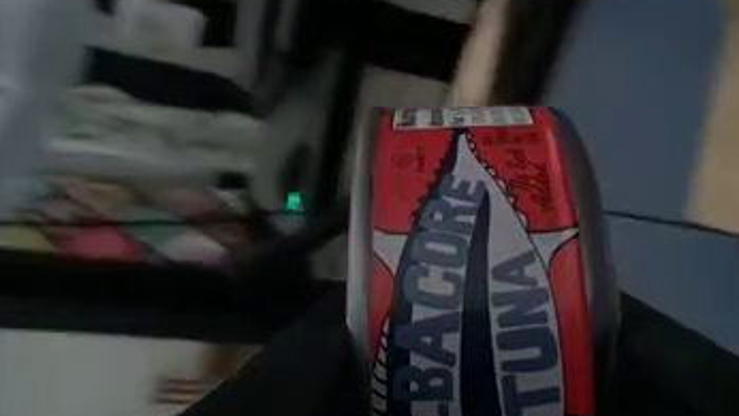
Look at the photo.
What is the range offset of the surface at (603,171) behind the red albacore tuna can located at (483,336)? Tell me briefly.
Looks like 43.6 cm.

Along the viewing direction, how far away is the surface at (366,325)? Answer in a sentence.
The depth is 8.3 cm.

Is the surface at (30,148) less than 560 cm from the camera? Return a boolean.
True

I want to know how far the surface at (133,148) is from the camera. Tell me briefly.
436.1 cm from the camera.

